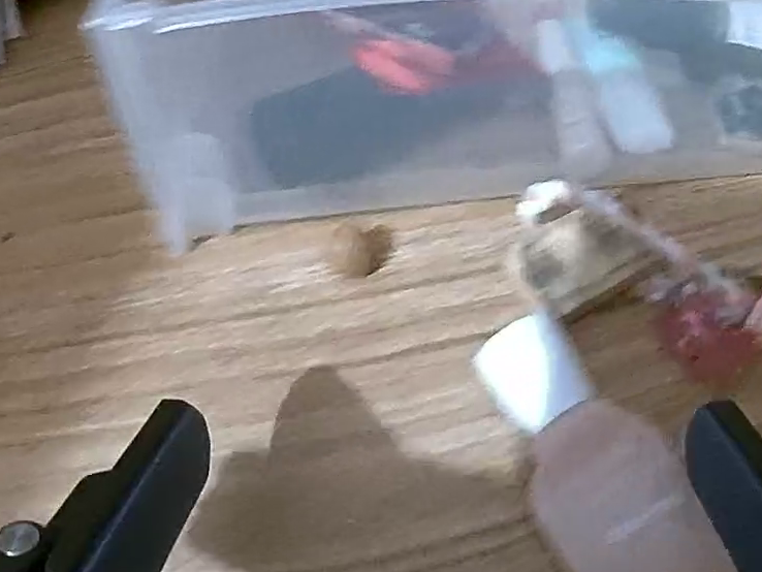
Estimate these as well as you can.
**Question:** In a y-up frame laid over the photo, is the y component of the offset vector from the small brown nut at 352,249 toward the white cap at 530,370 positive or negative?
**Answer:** negative

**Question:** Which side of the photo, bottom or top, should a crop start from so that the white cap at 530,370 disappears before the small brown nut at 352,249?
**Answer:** bottom

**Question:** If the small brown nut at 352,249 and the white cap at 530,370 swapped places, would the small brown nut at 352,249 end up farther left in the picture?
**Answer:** no

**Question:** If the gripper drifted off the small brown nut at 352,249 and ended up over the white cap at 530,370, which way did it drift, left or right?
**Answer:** right

